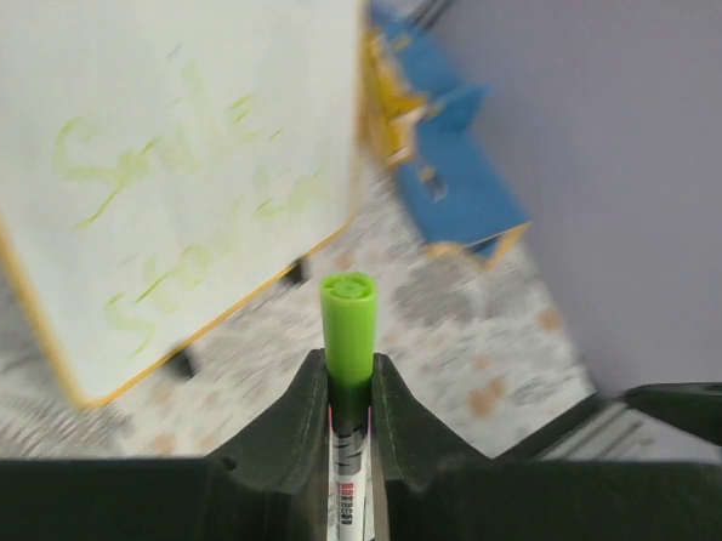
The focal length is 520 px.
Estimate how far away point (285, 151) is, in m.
0.452
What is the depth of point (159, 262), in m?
0.384
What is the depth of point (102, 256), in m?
0.341
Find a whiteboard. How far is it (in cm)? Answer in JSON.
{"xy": [146, 118], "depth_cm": 32.6}
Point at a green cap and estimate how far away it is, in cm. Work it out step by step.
Position in the image: (346, 290)
Edge pixels: (325, 347), (374, 347)
Apparent span = 374 - 325 = 49 px
Physical span: about 1.1 cm
Distance from the camera = focal length * physical span / apparent span = 520 * 1.1 / 49 = 11.7 cm
